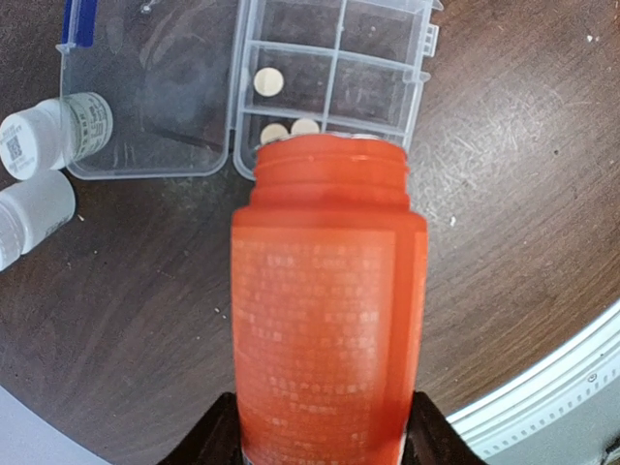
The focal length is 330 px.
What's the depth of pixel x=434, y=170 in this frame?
0.136 m
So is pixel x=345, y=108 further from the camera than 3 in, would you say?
yes
